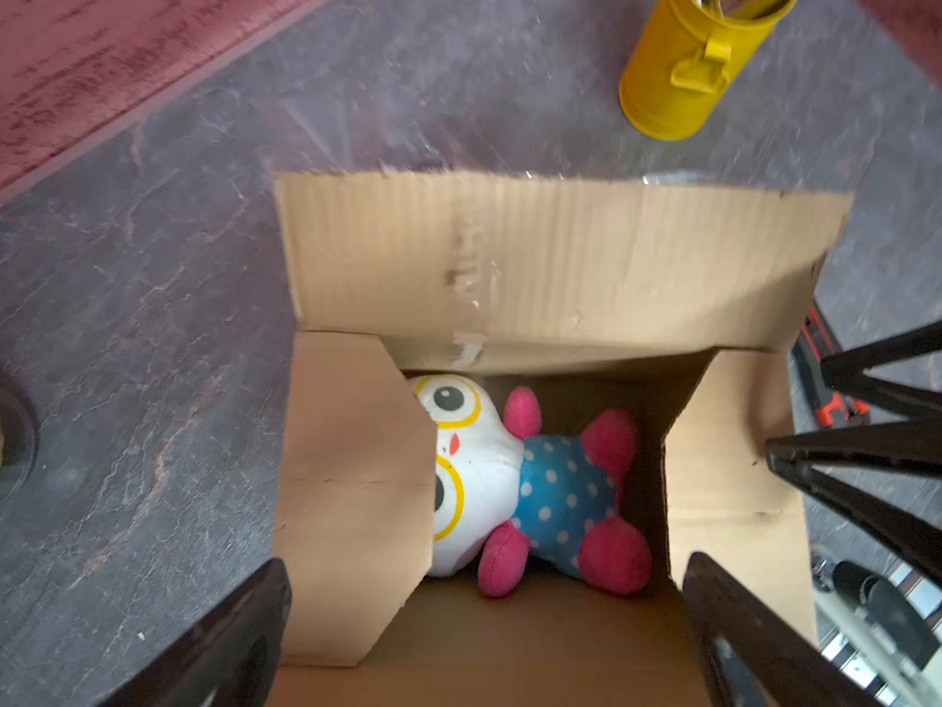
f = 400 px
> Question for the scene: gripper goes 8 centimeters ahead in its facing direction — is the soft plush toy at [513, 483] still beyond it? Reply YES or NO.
YES
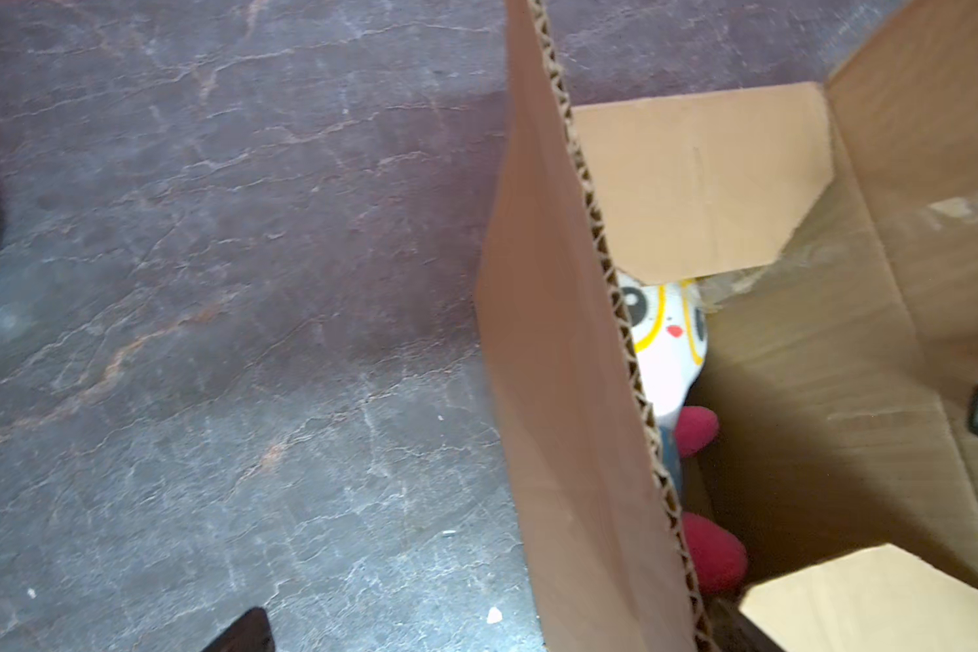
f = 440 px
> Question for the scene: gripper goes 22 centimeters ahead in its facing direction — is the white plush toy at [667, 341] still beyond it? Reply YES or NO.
NO
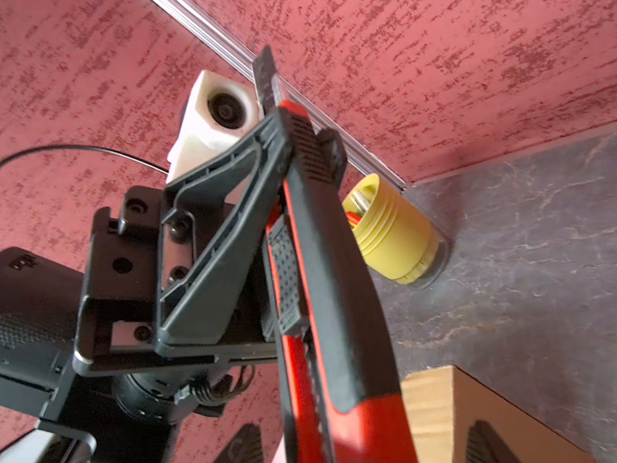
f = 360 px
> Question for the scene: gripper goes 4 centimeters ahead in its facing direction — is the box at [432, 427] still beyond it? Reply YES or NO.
YES
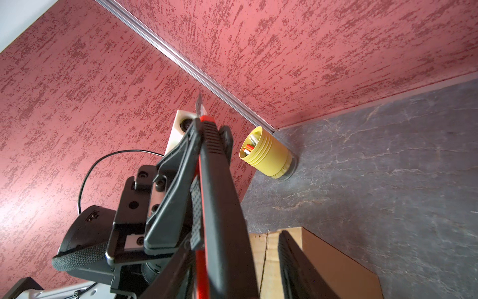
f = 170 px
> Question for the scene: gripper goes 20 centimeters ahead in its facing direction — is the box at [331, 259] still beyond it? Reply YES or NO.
NO
